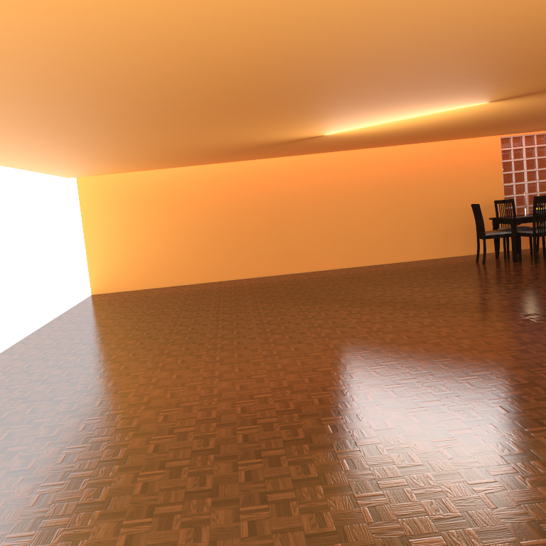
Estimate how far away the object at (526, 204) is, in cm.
835.3
